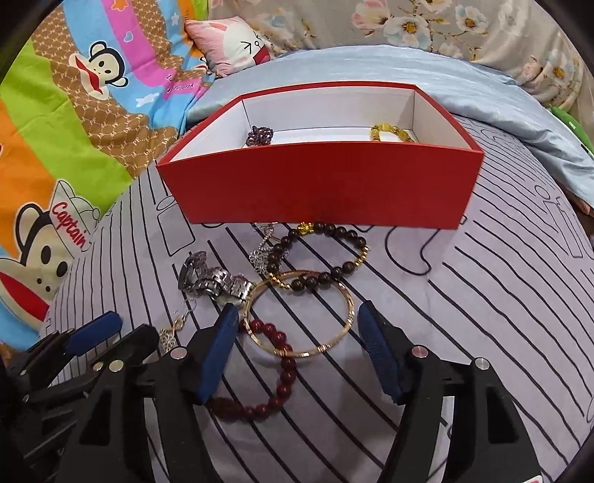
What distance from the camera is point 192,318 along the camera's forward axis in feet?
0.46

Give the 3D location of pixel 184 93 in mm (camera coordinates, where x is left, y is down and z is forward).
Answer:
(294, -406, 439)

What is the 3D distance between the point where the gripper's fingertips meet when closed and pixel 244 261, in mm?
57

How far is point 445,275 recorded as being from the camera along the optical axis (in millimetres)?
124

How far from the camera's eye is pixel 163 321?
0.460 ft

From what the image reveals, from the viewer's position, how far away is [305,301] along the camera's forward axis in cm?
13.4

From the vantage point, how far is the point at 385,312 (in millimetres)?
120

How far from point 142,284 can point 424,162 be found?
0.743 ft

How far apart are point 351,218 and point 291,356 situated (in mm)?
98

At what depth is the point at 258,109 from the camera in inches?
10.42

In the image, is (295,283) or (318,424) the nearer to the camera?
(318,424)

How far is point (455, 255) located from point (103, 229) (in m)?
0.39

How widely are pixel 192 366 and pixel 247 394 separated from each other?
2.03 inches

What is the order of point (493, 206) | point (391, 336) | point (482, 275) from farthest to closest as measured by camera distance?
1. point (493, 206)
2. point (482, 275)
3. point (391, 336)

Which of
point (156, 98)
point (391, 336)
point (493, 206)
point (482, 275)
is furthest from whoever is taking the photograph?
point (156, 98)

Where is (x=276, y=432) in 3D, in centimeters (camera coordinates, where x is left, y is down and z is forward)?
(1.1, 9.2, 9.0)

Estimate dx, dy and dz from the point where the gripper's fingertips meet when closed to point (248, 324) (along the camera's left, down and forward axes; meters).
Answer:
(0.030, 0.007, 0.000)

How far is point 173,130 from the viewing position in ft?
1.28

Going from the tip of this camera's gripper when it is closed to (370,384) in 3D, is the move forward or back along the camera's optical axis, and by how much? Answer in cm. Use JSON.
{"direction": "back", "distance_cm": 3.1}

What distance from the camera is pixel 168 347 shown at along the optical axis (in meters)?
0.13

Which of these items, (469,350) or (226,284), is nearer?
(469,350)

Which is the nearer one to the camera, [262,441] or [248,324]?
[262,441]

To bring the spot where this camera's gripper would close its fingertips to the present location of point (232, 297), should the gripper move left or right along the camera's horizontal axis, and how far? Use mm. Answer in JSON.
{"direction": "left", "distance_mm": 42}

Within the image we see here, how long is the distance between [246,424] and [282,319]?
6.5 centimetres

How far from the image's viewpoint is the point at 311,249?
15.6 centimetres

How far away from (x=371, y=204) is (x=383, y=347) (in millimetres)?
94

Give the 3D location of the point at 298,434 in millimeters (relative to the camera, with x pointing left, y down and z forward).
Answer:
(0, 92, 88)
